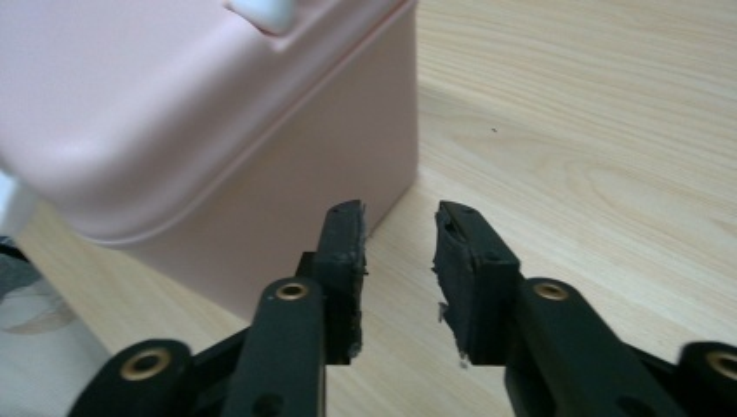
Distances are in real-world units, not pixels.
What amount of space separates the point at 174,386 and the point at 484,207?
21.0 cm

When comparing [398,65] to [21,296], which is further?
[21,296]

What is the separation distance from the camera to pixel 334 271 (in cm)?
7.6

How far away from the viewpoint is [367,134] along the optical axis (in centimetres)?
16.9

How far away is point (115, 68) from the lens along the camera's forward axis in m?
0.106

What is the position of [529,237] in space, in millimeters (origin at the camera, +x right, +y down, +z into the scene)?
(95, 17, 222)

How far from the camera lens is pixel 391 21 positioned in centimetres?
14.2

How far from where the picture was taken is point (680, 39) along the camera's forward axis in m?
0.286

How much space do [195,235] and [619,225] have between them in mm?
223

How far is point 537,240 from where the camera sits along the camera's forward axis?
0.721 feet

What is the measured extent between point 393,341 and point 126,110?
162 millimetres

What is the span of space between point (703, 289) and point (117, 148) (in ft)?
0.856

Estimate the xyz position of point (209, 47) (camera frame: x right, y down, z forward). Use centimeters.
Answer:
(-4.4, -4.4, 10.4)

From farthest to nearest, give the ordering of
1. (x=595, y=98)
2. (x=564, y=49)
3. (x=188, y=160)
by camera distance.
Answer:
1. (x=564, y=49)
2. (x=595, y=98)
3. (x=188, y=160)

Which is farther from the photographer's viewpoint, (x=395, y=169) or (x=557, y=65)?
(x=557, y=65)

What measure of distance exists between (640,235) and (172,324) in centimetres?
27.6

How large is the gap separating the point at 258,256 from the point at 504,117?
20.5 cm

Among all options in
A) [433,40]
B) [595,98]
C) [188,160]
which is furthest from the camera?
[433,40]

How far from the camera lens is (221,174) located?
11.2 centimetres

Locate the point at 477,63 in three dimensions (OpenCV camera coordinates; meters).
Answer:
(0.088, -0.117, 0.304)

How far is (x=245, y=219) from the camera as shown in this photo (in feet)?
0.434

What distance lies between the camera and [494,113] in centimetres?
27.4
